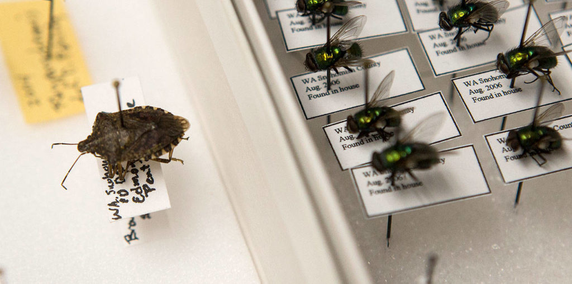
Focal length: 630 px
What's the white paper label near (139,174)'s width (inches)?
Something like 0.4 inches.

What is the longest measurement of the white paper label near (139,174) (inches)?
0.8 inches or so.

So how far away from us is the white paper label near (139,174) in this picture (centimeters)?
It's roughly 9.8 centimeters from the lens.

